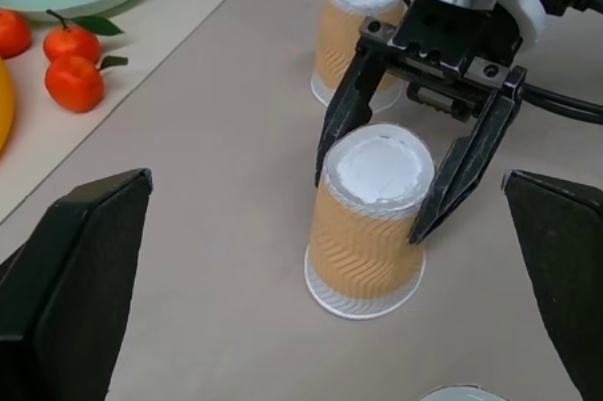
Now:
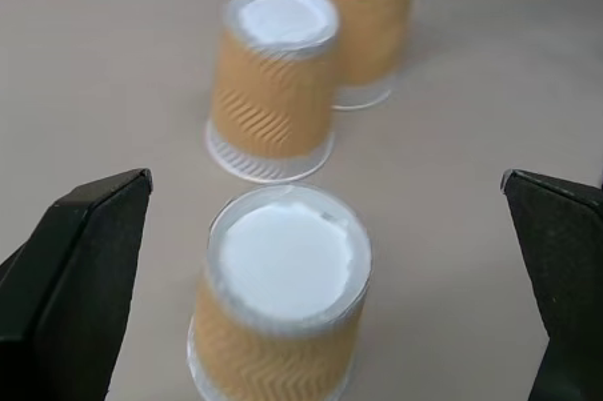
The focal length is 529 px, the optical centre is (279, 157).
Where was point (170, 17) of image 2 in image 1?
[239, 147]
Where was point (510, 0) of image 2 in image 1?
[566, 57]
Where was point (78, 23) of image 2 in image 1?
[154, 171]
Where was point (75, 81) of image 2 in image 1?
[168, 238]
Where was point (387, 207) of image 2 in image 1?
[509, 324]
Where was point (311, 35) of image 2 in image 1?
[416, 188]
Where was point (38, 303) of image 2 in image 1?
on the gripper
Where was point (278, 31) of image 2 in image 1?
[382, 189]
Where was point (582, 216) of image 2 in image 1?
on the gripper
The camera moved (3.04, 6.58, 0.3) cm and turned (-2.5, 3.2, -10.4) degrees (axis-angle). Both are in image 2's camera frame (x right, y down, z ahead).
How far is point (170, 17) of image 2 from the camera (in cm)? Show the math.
In image 1: (239, 147)
Lens distortion: small
Without the rotation = (239, 147) rotated by (2.5, -3.2, 10.4) degrees = (214, 114)
Disparity in y = 114 − 17 = 97 px
Pixels from centre = 114 − 157 = -43 px
Depth = (focal length × move down − pixels from centre × move ahead) ÷ disparity = (529 × 6.58 − (-43) × 0.3) ÷ 97 = (3480.82 − (-12.9)) ÷ 97 = 3493.72 ÷ 97 = 36.0 cm
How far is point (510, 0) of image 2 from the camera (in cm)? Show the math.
In image 1: (566, 57)
Lens distortion: small
Without the rotation = (566, 57) rotated by (2.5, -3.2, 10.4) degrees = (546, 86)
Disparity in y = 86 − 0 = 86 px
Pixels from centre = 86 − 157 = -71 px
Depth = (focal length × move down − pixels from centre × move ahead) ÷ disparity = (529 × 6.58 − (-71) × 0.3) ÷ 86 = (3480.82 − (-21.3)) ÷ 86 = 3502.12 ÷ 86 = 40.7 cm
